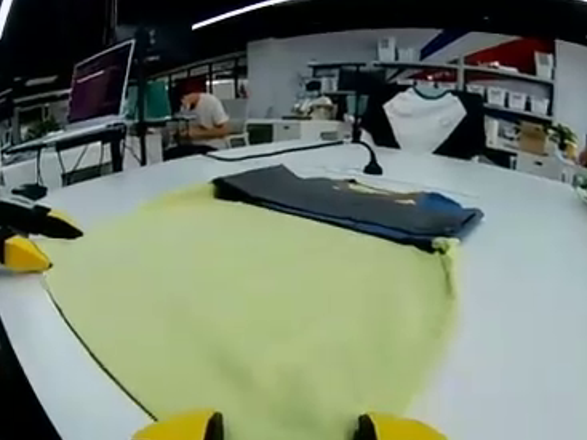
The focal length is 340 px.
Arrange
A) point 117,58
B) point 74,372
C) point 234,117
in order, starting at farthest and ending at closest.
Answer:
point 234,117
point 117,58
point 74,372

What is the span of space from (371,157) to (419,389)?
0.523 m

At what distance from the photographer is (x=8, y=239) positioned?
0.223m

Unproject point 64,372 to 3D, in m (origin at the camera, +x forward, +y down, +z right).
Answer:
(0.131, 0.074, -0.118)

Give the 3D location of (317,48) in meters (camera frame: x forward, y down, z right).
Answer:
(5.655, -3.175, 0.440)

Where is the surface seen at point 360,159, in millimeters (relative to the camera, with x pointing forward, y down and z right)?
(814, -152, 164)

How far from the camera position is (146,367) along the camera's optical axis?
140 millimetres

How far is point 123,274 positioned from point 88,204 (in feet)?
0.993

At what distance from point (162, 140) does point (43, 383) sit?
274.5 cm

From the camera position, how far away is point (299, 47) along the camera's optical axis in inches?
229.49

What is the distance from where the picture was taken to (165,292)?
20.9 centimetres

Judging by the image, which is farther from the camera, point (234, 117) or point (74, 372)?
point (234, 117)

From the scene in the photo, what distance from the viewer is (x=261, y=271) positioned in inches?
9.43

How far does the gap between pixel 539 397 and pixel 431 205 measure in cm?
30.7

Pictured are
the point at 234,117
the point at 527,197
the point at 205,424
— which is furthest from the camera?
the point at 234,117

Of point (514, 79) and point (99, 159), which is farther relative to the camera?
point (514, 79)

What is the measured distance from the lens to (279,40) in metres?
5.998

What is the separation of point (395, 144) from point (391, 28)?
4.933 m

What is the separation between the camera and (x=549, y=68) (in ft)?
11.132

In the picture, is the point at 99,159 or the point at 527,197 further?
the point at 99,159

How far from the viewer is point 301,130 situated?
3.670 meters

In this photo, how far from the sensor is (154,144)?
91.40 inches

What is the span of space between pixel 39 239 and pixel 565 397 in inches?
18.41
